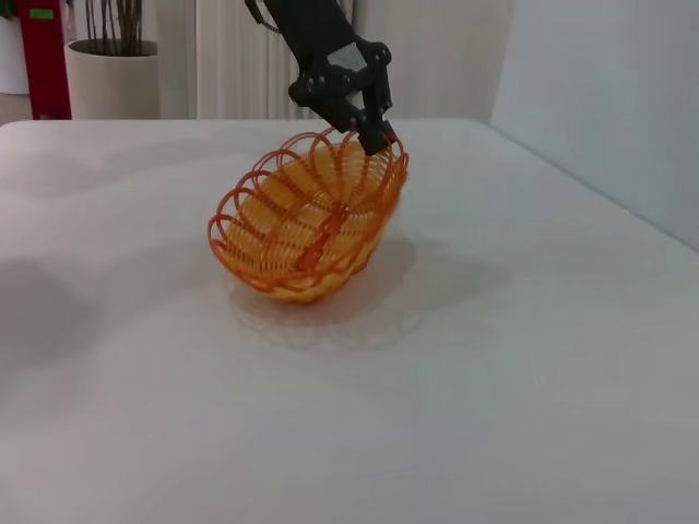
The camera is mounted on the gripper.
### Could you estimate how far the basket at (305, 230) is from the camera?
507 millimetres

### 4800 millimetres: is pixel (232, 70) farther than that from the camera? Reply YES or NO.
NO

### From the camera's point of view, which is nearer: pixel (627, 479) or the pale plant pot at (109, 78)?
pixel (627, 479)

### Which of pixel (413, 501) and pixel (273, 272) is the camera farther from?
pixel (273, 272)

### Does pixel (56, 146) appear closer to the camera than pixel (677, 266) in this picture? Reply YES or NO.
NO

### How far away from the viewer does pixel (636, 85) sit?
655 millimetres

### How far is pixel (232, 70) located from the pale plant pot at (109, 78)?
539 millimetres

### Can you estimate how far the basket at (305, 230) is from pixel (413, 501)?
250 millimetres

